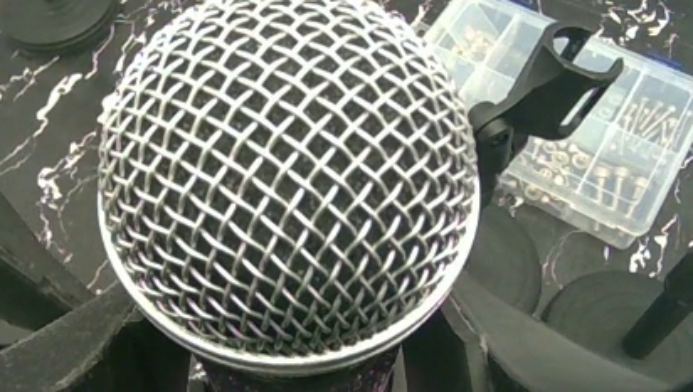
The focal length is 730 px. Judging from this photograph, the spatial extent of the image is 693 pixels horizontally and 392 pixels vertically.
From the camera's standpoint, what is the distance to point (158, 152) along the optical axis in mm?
85

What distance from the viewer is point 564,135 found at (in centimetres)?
35.2

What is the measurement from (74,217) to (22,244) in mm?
364

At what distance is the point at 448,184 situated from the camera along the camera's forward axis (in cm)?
9.1

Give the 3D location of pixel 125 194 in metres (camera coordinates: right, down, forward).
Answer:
(-0.027, 0.000, 0.089)

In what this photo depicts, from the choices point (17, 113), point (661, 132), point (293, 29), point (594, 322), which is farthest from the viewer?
point (17, 113)

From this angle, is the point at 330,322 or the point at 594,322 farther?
the point at 594,322

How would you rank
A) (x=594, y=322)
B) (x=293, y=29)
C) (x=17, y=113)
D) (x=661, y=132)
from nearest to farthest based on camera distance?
(x=293, y=29), (x=594, y=322), (x=661, y=132), (x=17, y=113)

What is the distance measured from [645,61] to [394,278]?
500 mm

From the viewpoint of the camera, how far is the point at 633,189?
492 mm

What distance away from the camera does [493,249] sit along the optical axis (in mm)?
504

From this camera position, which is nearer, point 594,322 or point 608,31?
point 594,322

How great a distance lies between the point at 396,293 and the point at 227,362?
2.2 cm

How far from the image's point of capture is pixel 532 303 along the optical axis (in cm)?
48.3

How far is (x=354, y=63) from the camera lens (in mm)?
86

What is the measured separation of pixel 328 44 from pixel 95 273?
463 millimetres

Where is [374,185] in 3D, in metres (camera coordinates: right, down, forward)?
(0.003, -0.001, 0.085)

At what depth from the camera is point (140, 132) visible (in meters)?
0.087

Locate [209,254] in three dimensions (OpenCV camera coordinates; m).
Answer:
(-0.016, 0.007, 0.086)

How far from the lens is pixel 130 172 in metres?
0.089

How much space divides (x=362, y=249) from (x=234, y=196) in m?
0.016

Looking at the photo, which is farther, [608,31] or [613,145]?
[608,31]
